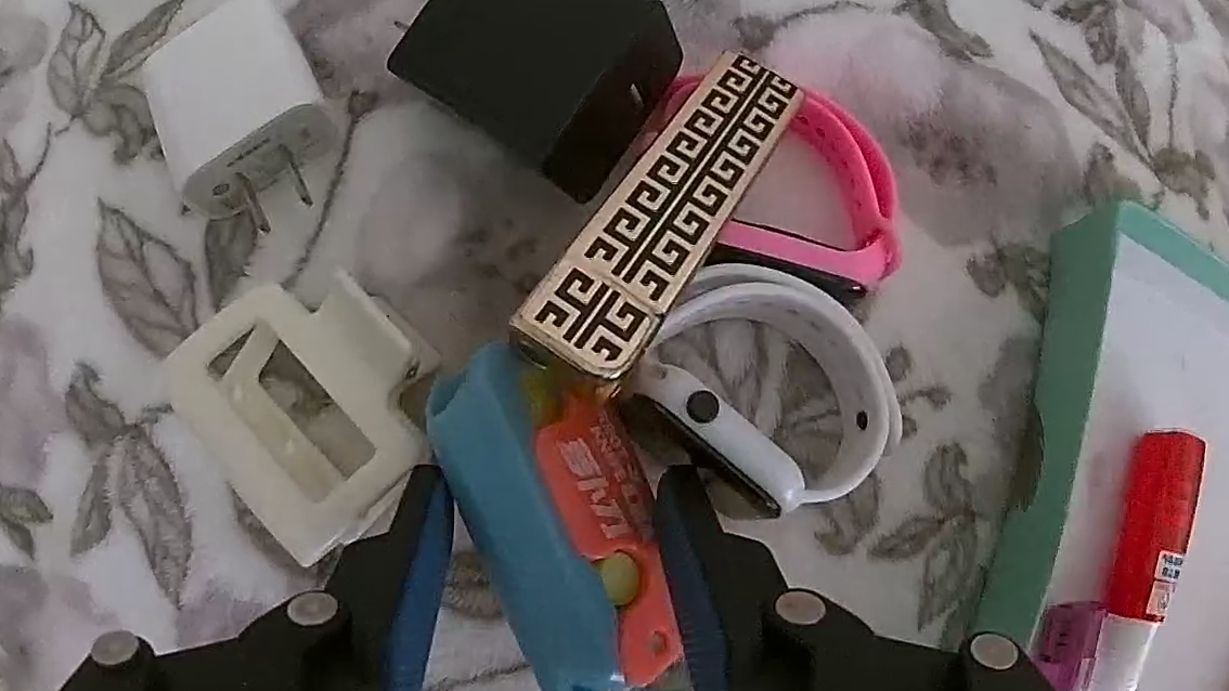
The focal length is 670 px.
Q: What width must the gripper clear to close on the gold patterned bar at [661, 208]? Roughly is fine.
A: Looks like 2 centimeters.
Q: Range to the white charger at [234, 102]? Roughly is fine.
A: Approximately 13 centimeters.
